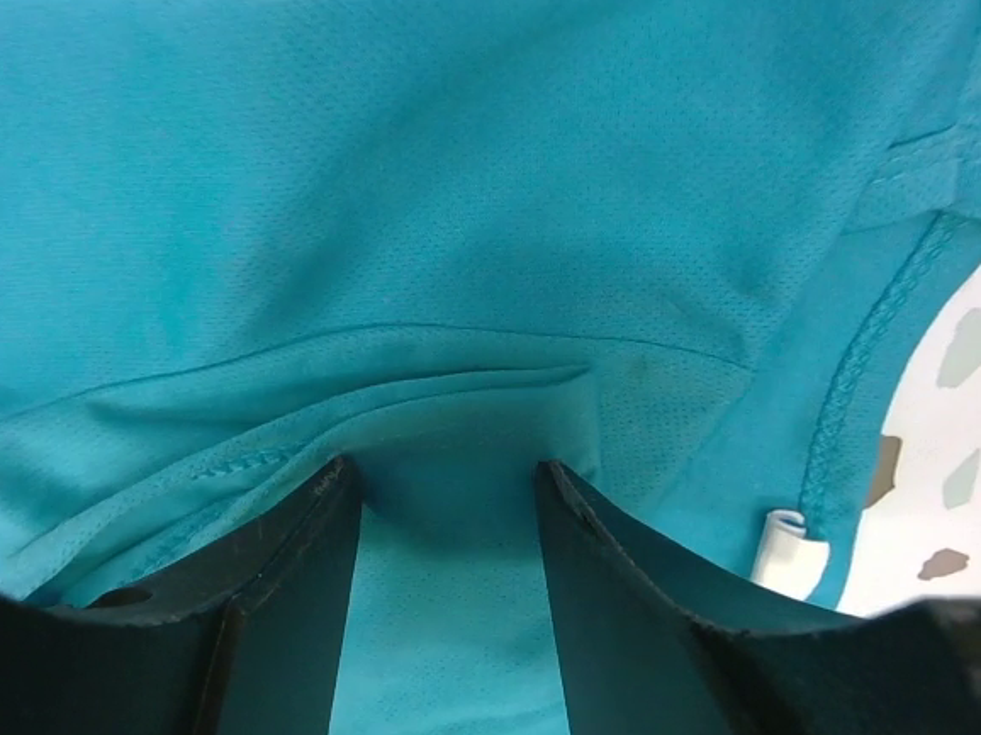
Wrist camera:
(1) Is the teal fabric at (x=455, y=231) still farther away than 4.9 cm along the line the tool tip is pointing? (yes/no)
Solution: no
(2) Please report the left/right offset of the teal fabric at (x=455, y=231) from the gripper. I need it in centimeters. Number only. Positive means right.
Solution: 0.2
